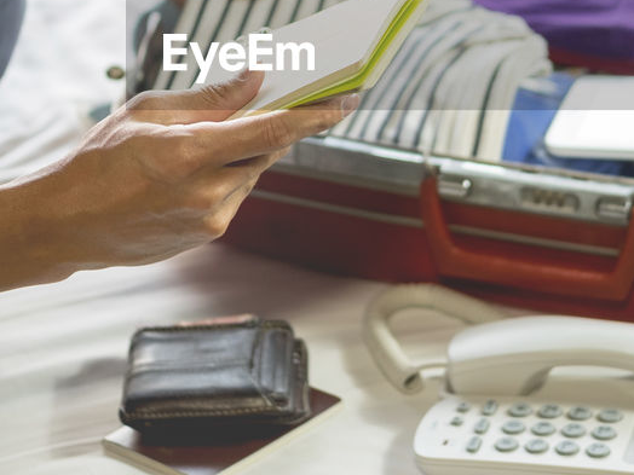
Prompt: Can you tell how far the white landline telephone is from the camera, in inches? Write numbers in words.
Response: forty-four inches

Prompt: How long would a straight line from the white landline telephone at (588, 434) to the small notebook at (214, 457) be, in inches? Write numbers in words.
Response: eight inches

